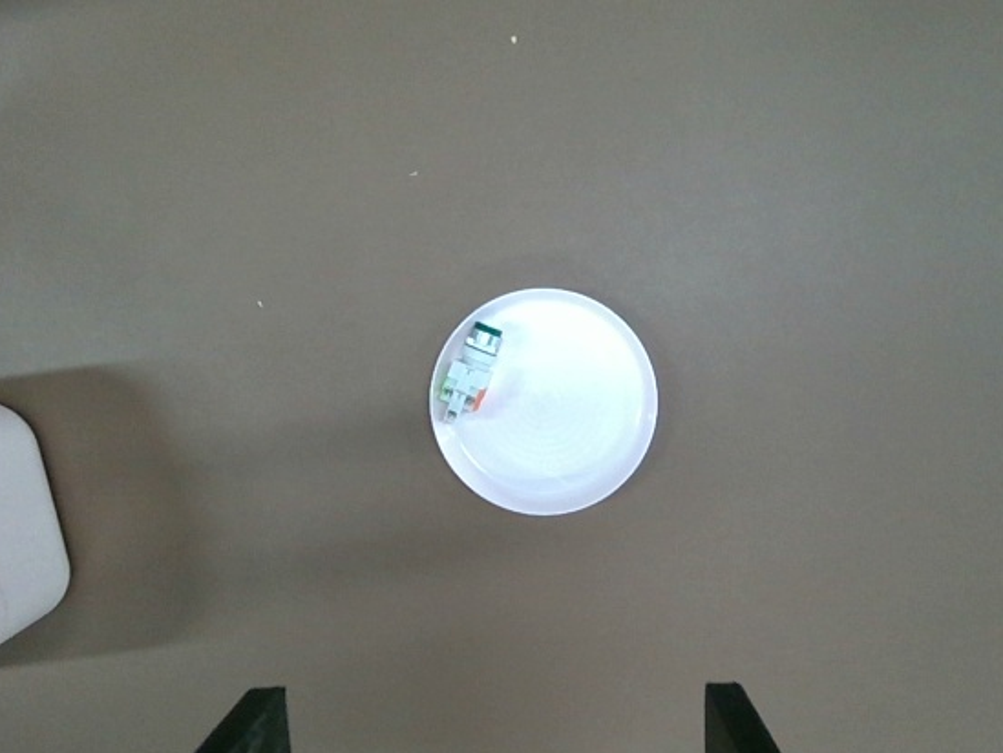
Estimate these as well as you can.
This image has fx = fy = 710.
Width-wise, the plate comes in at 18.4 cm.
